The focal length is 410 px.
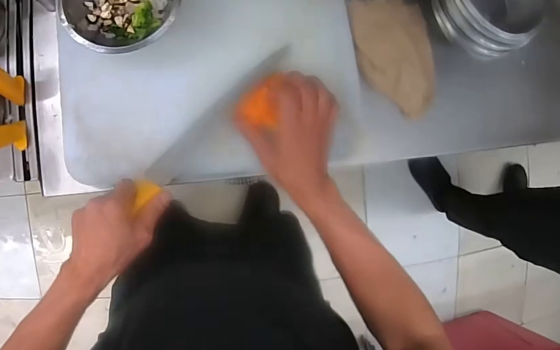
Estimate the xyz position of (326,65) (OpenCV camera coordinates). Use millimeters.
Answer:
(65, -143, 533)

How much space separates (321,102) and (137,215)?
244 millimetres

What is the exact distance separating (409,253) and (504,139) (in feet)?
2.984

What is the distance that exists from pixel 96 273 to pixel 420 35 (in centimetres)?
53.2

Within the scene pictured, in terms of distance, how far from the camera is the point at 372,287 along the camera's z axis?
421mm

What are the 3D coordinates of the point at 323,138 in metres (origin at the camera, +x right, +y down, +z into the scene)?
(0.052, -0.042, 0.482)

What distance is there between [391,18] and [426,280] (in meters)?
1.189

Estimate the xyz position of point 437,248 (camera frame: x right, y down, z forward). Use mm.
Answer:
(589, 264, 1425)

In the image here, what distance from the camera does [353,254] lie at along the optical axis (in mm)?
437

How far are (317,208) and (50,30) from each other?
439 mm

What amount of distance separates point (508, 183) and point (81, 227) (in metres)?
1.585

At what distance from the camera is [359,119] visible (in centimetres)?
55.5

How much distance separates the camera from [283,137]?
18.85 inches

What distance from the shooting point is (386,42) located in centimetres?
53.6

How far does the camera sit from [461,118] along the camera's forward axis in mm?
599

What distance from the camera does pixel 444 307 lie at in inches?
58.81

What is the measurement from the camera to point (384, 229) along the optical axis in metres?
1.448

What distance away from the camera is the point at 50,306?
0.353 meters
